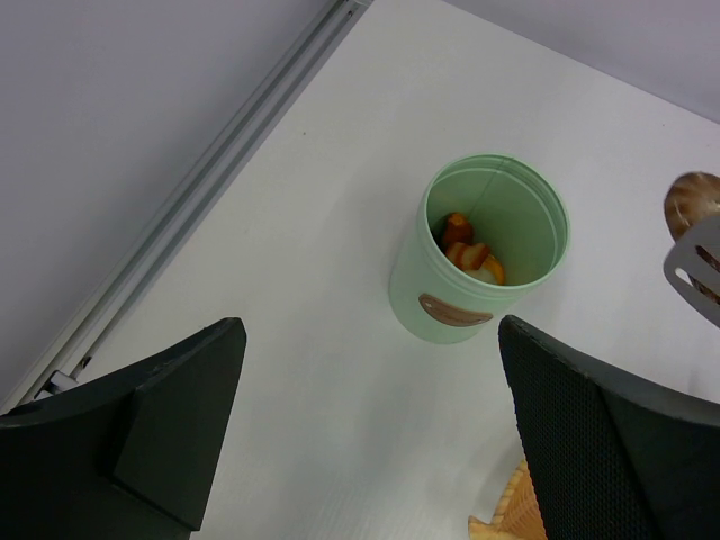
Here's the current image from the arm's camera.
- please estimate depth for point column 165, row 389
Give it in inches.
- 3.8 in
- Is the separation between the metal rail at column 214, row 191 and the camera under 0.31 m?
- No
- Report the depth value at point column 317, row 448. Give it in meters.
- 0.374 m
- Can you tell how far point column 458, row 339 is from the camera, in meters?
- 0.405 m
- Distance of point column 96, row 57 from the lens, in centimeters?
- 32.3 cm
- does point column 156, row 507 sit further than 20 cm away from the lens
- No
